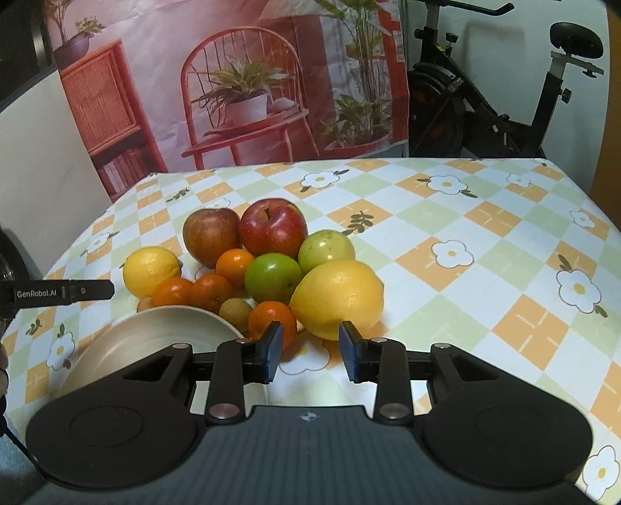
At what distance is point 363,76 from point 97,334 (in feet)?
3.79

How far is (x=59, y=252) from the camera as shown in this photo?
3.141 ft

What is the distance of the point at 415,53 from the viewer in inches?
41.14

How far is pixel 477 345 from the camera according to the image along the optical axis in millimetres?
178

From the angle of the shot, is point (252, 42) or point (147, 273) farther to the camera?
point (252, 42)

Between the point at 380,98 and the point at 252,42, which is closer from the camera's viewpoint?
the point at 252,42

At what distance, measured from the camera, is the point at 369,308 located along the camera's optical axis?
0.18m

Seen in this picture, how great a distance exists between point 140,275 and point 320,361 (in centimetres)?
18.6

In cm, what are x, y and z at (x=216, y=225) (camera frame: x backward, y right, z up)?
(-26.7, -8.7, 2.9)

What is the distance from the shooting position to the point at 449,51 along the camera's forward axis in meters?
0.88

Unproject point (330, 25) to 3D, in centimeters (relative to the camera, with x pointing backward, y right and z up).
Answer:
(-79.1, 7.7, 82.3)

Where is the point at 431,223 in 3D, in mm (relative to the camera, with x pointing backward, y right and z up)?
(-292, 132, 35)

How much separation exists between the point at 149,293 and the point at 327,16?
41.21 inches

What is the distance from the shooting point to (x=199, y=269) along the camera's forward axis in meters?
0.30

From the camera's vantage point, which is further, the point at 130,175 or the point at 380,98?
the point at 380,98

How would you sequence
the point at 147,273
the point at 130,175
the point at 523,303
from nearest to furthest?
the point at 523,303, the point at 147,273, the point at 130,175

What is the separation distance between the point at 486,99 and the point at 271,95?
3.380 ft

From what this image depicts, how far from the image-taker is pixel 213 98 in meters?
0.77

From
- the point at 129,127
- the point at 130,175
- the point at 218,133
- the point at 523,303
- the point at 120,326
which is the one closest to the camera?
the point at 523,303

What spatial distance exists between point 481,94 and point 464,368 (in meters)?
1.24

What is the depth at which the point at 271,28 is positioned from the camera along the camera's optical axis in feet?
2.36

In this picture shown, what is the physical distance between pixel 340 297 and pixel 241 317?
84 millimetres

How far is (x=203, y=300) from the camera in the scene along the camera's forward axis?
0.23 meters
